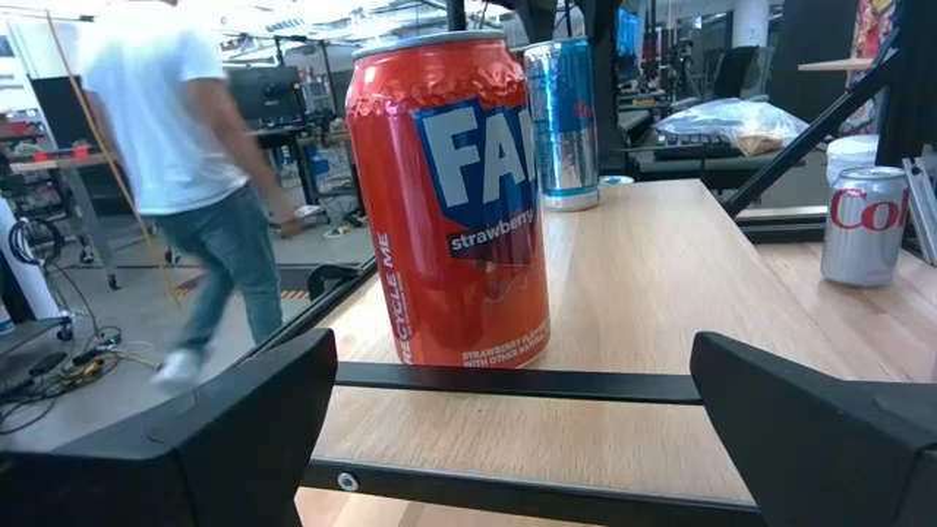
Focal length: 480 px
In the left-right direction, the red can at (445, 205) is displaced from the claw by 1.9 centimeters left.
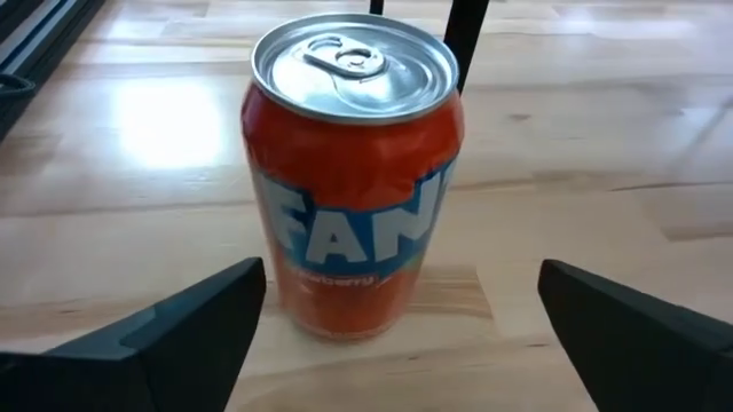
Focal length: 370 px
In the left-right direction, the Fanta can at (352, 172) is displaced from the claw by 1.5 centimeters left.
